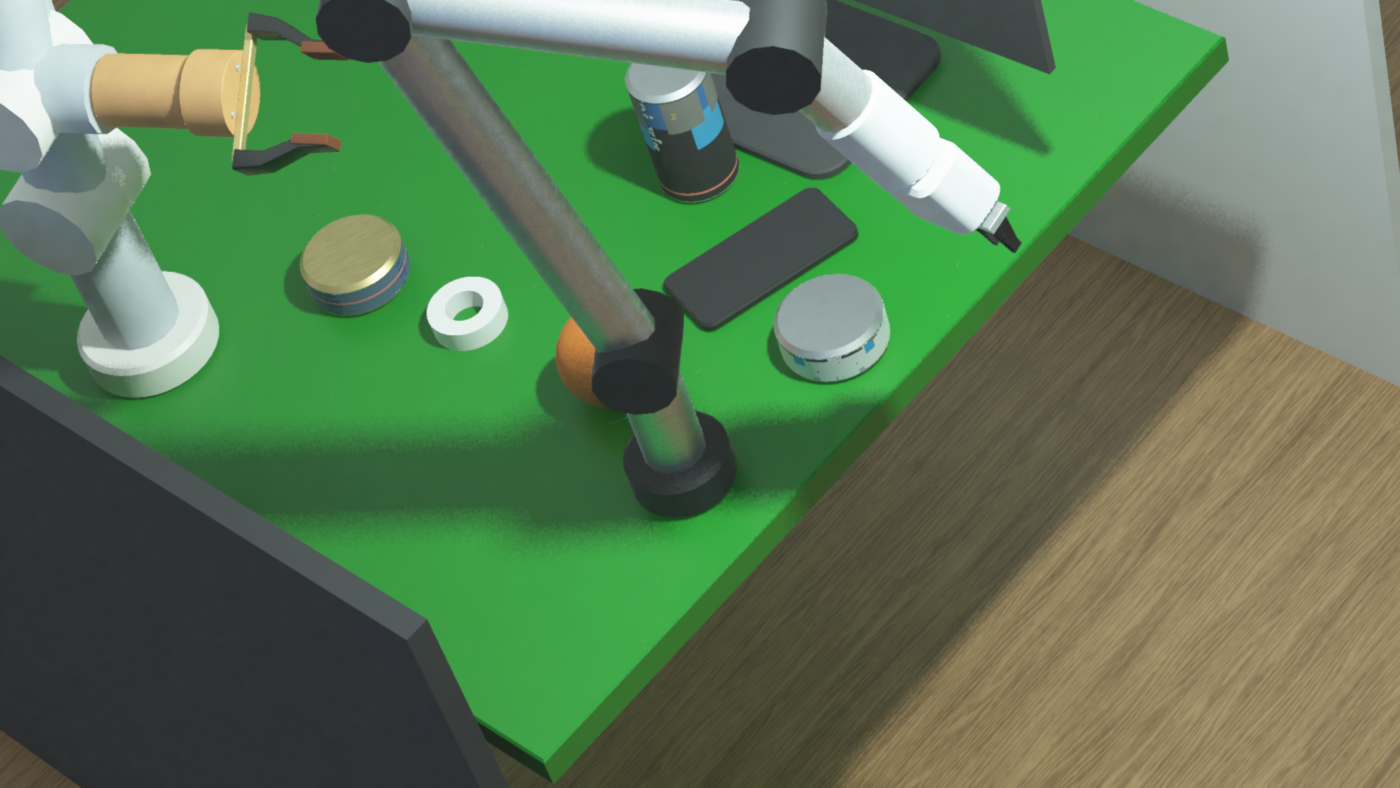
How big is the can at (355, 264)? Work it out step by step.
Actual size ~ 8.5 cm
Edges: (308, 288), (402, 241)
Size in the image = sqrt((402 - 308)**2 + (288 - 241)**2) = 105 px
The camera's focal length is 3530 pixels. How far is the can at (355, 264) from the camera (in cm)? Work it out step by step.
Depth = focal length * actual size / size in the image = 3530 * 8.5 / 105 = 285.8 cm
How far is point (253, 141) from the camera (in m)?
2.995
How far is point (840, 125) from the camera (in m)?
2.291
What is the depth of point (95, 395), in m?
2.842
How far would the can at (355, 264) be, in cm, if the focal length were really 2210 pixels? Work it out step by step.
Depth = focal length * actual size / size in the image = 2210 * 8.5 / 105 = 178.9 cm
